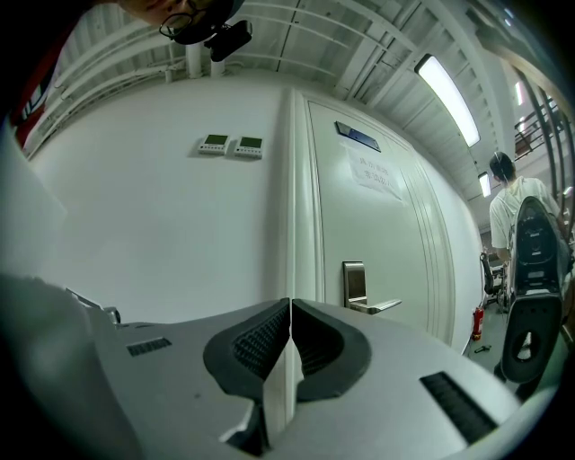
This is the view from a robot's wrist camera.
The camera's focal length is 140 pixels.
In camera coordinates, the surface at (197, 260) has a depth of 25.8 cm.
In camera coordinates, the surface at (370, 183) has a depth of 50.1 cm.
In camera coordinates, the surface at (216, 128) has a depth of 37.2 cm.
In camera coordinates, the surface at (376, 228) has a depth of 43.7 cm.
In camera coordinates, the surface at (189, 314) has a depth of 21.9 cm.
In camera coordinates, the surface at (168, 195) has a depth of 27.3 cm.
